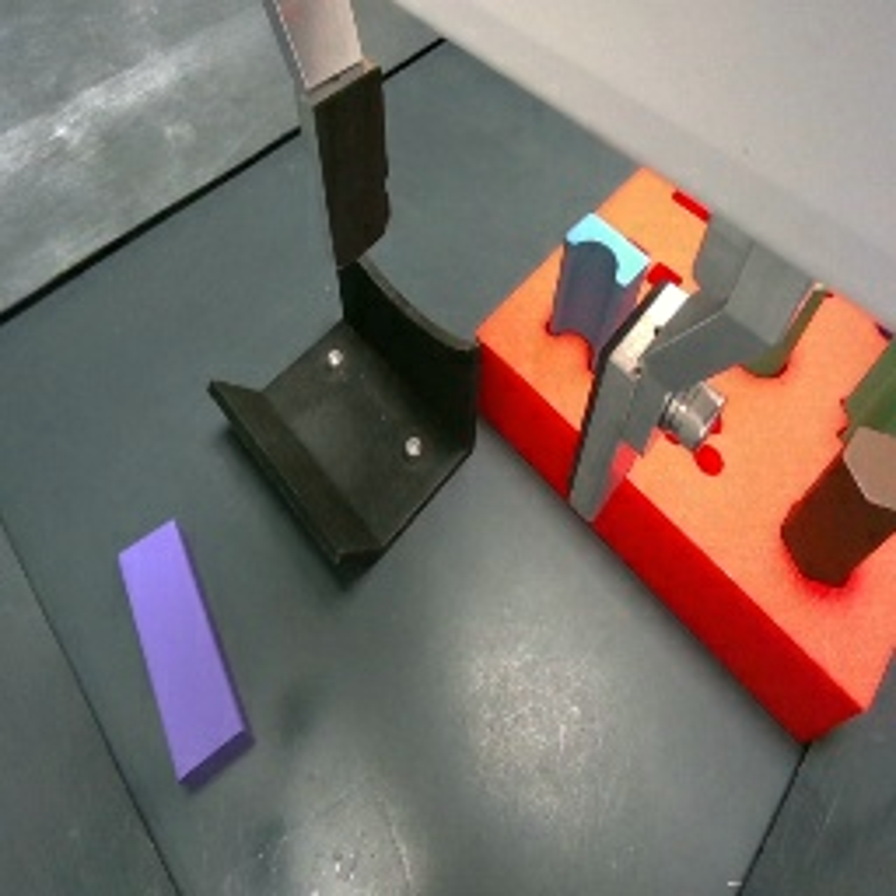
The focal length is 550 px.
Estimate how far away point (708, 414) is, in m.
0.107
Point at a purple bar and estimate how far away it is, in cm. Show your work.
Pixel: (183, 649)
Endpoints: (148, 664), (219, 644)
Apparent span = sqrt((219 - 148)^2 + (664 - 644)^2) = 74 px
Actual span ≈ 3.4 cm
Distance = focal length * actual span / apparent span = 550 * 3.4 / 74 = 25.3 cm
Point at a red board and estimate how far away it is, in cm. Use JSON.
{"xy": [719, 526], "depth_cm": 26.7}
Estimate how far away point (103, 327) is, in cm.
38.7
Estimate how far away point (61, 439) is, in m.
0.346
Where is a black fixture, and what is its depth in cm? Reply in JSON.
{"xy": [351, 421], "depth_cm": 34.5}
